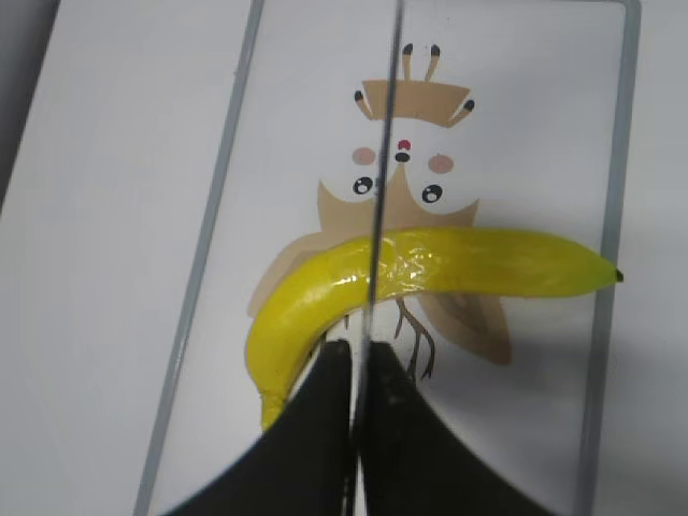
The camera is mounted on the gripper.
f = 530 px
### Quick one: the spot at 40,43 or the spot at 216,483, which is farther out from the camera?
The spot at 40,43

### Camera distance of the spot at 488,181, in meters?
About 0.276 m

### How far does the camera sit from the spot at 633,292, in meters?
About 0.259 m

### camera to the spot at 26,425 distance pls
[meters]
About 0.315 m

### Give the depth of the spot at 225,431 relative to the camera. [meters]
About 0.287 m

